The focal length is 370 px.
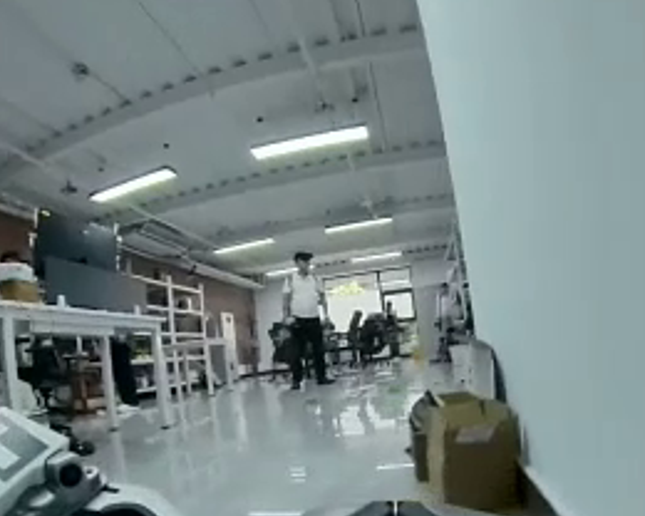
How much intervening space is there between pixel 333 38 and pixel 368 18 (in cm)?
35.8

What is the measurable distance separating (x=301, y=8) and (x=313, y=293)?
9.514 feet

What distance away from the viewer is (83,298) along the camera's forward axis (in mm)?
2174

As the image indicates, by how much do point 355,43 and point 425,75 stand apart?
867 millimetres

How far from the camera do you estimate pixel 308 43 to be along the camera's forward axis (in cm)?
316.3

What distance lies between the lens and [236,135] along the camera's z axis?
4417 millimetres

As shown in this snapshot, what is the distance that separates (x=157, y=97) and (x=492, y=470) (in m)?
4.044

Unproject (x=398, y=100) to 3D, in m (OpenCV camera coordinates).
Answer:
(0.779, -1.752, 3.968)

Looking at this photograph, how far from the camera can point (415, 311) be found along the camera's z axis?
4.935 metres

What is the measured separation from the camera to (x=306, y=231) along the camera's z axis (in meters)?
5.387

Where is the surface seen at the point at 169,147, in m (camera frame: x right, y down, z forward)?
(-1.835, -1.324, 4.459)

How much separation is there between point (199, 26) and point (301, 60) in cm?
89.9

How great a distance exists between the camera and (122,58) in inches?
120.93

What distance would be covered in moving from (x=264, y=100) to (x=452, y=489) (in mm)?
3914

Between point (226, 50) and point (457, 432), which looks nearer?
point (457, 432)

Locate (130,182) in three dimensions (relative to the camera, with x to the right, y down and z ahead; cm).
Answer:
(-228.6, -91.6, 438.3)

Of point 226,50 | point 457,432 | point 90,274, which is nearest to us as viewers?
point 457,432

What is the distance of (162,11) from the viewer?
2.668m

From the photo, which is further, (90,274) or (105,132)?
(105,132)

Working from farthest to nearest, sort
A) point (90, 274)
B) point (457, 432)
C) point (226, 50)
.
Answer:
point (226, 50)
point (90, 274)
point (457, 432)

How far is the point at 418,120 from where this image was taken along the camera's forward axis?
14.321 ft

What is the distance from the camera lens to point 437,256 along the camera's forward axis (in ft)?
16.406
